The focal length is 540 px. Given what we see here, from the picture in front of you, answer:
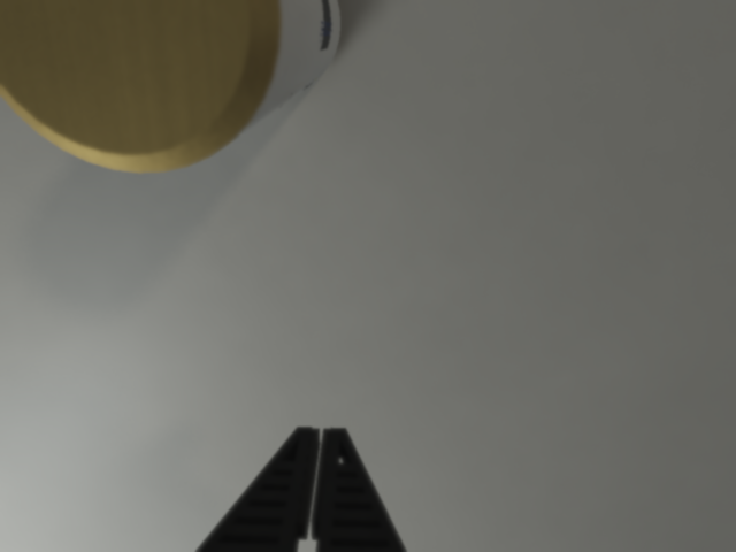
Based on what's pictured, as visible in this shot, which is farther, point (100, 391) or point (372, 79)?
point (100, 391)

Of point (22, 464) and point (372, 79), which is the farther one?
point (22, 464)

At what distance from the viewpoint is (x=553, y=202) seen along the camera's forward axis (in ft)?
0.76

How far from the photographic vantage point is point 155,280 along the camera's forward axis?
0.828 feet

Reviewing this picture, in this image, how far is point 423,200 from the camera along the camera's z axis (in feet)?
0.76

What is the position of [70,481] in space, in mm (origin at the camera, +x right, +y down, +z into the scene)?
(-169, 117, 307)

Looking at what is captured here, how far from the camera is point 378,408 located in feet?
0.92

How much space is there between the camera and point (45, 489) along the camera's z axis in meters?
0.31

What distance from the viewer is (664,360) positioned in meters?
0.26

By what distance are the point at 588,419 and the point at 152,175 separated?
24.1cm

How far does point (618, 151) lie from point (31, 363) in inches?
11.60

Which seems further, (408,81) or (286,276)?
(286,276)

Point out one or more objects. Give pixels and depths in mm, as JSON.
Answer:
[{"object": "can", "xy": [158, 73], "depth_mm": 87}]

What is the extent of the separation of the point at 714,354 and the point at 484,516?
0.491 ft

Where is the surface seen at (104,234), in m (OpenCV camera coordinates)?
(-0.119, -0.019, 0.244)

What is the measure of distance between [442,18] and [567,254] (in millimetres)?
113

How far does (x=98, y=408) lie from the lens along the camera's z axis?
28.5 centimetres

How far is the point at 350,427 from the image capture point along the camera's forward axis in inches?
11.21
